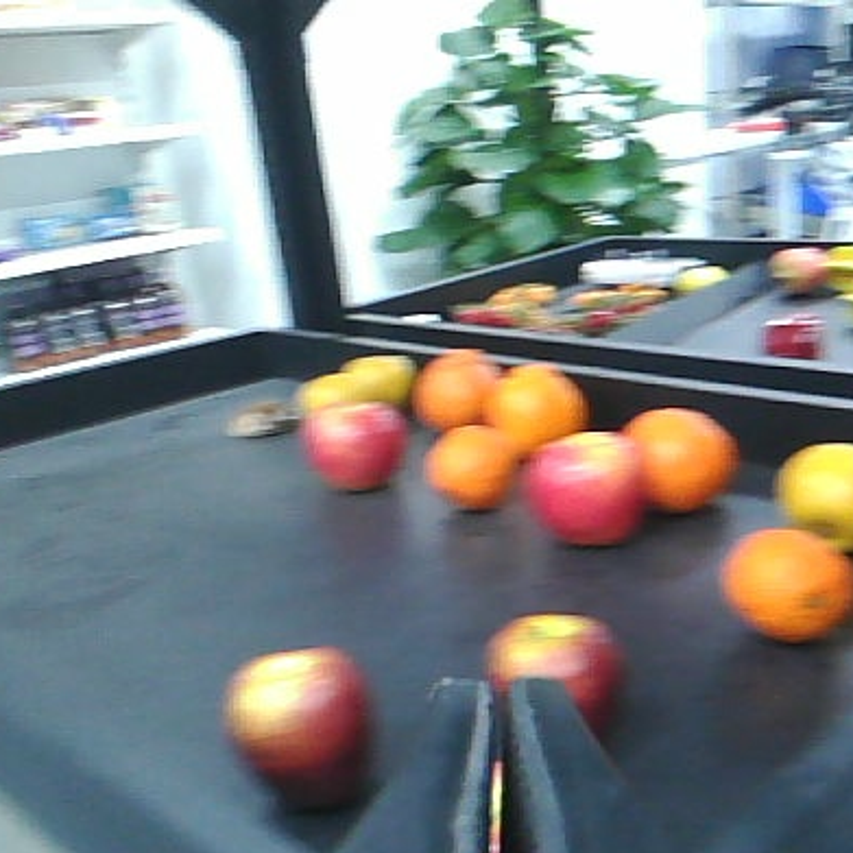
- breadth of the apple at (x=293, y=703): 7 centimetres
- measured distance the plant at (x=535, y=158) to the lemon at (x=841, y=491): 222 centimetres
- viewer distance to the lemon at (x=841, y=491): 80 centimetres
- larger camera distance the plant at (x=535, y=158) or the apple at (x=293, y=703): The plant
